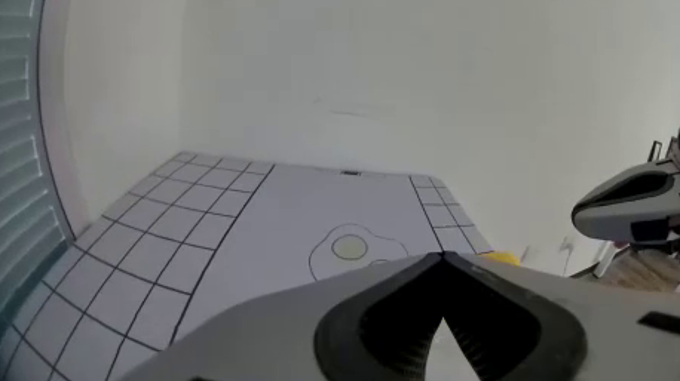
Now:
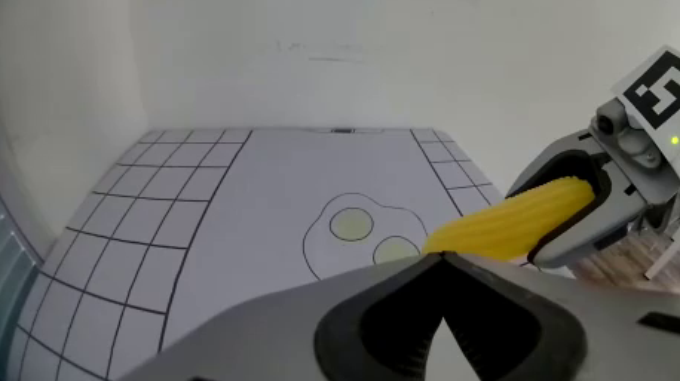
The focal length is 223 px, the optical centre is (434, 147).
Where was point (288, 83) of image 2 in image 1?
[309, 130]
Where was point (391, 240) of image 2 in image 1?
[380, 262]
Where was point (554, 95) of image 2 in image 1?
[543, 147]
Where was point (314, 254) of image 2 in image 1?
[317, 267]
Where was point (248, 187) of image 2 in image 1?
[269, 210]
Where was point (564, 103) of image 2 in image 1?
[554, 154]
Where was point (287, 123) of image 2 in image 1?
[304, 162]
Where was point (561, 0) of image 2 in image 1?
[546, 63]
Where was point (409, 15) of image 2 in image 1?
[411, 80]
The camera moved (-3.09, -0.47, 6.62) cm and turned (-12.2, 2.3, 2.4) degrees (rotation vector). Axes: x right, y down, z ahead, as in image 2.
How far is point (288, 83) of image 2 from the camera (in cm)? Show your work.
Same point in image 1: (309, 130)
Lens distortion: too large to triangulate
Depth: about 33.2 cm
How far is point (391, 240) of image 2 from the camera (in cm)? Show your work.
Same point in image 1: (380, 262)
Lens distortion: too large to triangulate
Depth: about 21.9 cm
